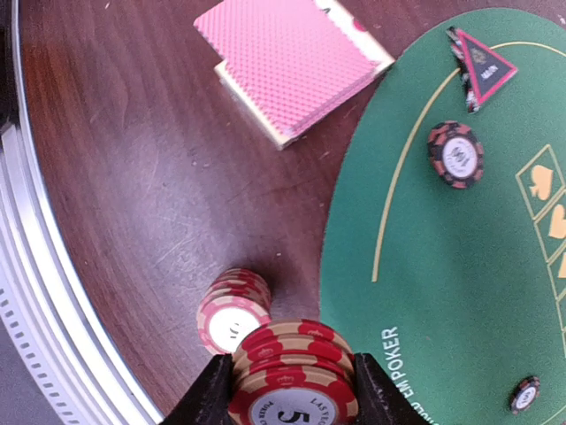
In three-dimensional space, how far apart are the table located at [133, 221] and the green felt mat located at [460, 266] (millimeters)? 232mm or so.
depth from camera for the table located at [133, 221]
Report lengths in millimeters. 186mm or so.
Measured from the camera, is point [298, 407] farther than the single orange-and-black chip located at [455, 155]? no
